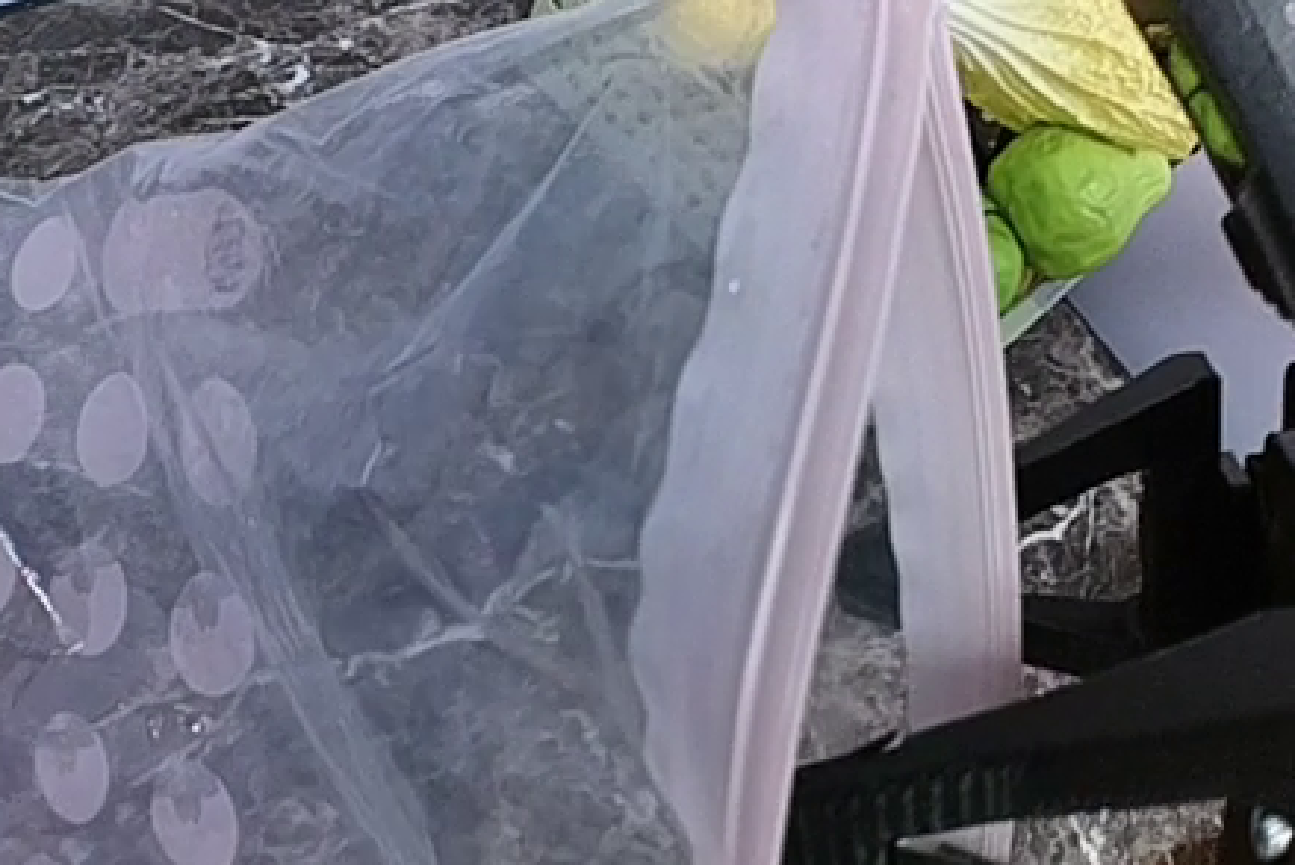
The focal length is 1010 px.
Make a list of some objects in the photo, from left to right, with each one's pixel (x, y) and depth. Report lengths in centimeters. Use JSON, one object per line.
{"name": "green cabbage", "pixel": [1007, 255], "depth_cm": 42.5}
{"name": "green cabbage", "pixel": [1072, 199], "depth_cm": 41.2}

